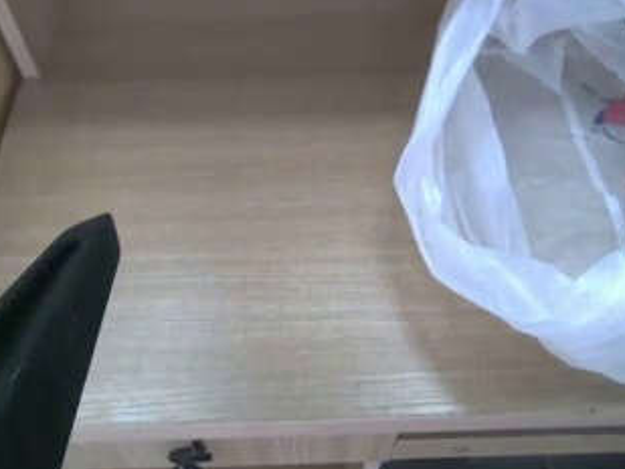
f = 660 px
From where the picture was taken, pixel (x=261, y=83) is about 23.8 inches away.
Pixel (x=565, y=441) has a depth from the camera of 19.4 inches.
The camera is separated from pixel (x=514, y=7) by 22.3 inches.
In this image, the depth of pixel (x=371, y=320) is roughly 18.3 inches.
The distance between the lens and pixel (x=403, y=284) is 19.1 inches.
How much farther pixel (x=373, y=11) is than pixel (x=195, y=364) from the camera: 9.1 inches.
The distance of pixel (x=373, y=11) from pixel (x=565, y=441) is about 17.3 inches.
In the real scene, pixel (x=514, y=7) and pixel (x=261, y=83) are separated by 9.0 inches, point to point.
